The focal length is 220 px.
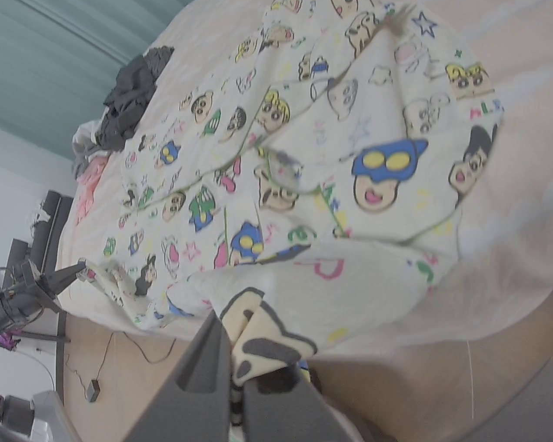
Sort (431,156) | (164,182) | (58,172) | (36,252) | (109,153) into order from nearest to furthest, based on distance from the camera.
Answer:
(431,156) < (164,182) < (109,153) < (36,252) < (58,172)

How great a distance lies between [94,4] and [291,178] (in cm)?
182.5

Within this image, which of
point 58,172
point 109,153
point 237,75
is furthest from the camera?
point 58,172

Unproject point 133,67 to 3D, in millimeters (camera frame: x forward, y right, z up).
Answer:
(543, -465, 512)

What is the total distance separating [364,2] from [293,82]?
12.8cm

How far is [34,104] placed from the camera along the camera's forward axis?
1.104 m

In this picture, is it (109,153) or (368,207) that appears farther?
(109,153)

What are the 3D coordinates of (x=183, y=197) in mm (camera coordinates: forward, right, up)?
(282, -123, 30)

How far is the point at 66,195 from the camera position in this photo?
1789 millimetres

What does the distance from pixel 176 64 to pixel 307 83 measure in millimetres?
533

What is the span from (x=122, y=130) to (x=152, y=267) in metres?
0.478

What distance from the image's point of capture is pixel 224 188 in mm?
238

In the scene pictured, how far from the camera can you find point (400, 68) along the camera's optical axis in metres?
0.169

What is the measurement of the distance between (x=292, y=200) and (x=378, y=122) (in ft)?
0.297

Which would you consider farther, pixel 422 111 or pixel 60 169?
pixel 60 169

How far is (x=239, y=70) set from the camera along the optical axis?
289 millimetres

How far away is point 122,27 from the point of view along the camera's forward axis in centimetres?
94.5

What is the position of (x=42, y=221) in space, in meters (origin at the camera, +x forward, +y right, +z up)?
(1.545, -2.367, -0.092)

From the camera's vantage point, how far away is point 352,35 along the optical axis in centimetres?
17.6

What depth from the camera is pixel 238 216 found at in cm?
21.4

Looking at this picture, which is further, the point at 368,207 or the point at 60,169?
the point at 60,169

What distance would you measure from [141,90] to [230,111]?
1.729 feet

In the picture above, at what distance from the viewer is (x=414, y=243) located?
0.431 feet
